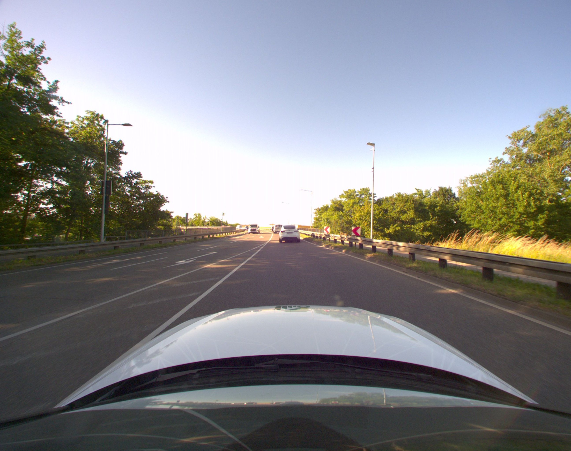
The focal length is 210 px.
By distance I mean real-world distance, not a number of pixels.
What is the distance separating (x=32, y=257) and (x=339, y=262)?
42.6ft

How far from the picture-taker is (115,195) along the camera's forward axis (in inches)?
674

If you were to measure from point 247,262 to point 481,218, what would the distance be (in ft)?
137

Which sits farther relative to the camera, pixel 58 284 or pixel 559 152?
pixel 559 152

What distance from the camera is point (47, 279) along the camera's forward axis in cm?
685

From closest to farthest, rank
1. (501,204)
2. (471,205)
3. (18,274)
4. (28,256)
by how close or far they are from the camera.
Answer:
(18,274), (28,256), (501,204), (471,205)

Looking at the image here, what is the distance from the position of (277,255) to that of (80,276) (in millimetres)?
7472

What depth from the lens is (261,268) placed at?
7.88 m

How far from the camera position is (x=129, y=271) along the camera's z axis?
7.77 metres

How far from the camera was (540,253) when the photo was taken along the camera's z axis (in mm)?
8718

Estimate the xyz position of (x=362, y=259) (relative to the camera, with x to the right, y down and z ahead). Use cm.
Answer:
(321, 153, 936)

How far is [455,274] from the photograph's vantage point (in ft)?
18.5

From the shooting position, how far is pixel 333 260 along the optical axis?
30.0 feet

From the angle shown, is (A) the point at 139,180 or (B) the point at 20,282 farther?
(A) the point at 139,180

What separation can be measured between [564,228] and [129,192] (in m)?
54.1

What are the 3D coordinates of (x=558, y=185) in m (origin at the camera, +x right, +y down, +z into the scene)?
(43.65, -6.14, 34.71)

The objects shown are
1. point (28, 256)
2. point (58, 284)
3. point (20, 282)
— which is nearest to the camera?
point (58, 284)

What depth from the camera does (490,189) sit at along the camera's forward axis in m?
32.1

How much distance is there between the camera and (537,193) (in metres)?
31.0

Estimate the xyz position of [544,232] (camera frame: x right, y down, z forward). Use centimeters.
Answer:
(3772, 124, 3160)

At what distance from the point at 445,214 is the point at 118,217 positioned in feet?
167

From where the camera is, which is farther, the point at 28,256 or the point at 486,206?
the point at 486,206

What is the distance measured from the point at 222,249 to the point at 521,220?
1917 inches
